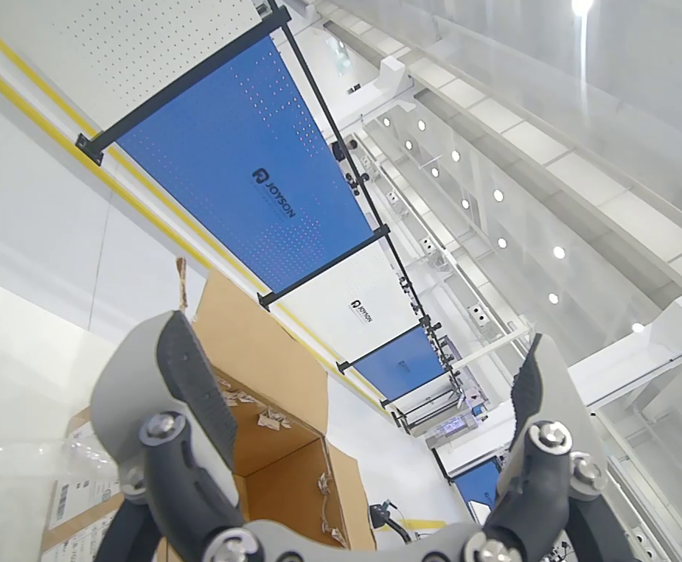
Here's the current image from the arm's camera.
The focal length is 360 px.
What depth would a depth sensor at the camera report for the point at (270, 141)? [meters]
2.09
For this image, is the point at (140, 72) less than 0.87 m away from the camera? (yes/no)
No
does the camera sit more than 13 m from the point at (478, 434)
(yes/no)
No
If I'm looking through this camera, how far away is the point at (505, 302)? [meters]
8.28
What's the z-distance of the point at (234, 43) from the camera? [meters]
1.75
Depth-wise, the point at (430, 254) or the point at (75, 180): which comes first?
point at (75, 180)
